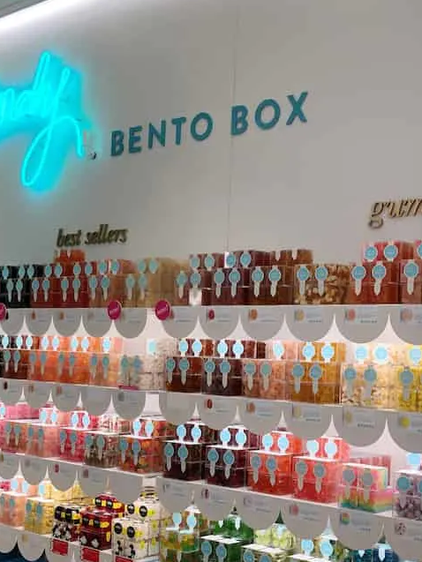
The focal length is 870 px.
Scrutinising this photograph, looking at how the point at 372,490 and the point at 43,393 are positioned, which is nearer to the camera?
the point at 372,490

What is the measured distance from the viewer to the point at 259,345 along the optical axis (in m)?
2.97

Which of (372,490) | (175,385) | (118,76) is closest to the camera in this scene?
(372,490)

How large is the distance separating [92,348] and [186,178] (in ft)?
2.57

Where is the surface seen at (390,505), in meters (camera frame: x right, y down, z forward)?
(0.53, 0.67, 2.57)

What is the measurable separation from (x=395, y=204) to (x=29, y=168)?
189cm

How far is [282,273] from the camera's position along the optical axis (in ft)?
9.21

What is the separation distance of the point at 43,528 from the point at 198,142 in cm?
169

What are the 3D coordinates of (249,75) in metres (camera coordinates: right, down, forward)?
(0.14, -0.77, 3.36)

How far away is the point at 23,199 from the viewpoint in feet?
13.7

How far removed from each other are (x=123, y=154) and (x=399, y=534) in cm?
206

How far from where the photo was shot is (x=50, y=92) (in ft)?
13.2

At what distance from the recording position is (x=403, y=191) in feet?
9.50

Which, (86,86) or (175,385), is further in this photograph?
(86,86)

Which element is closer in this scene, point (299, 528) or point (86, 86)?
point (299, 528)

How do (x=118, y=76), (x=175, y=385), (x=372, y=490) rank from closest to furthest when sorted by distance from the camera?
(x=372, y=490) → (x=175, y=385) → (x=118, y=76)

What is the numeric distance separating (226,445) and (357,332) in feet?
2.24

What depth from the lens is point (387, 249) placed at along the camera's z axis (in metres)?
2.58

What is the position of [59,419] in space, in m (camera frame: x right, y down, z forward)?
(-0.65, 0.59, 3.66)

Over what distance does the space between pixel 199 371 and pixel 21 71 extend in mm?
2074

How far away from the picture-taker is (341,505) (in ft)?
8.49

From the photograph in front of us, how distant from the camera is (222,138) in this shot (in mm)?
3418

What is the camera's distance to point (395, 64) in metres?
2.96
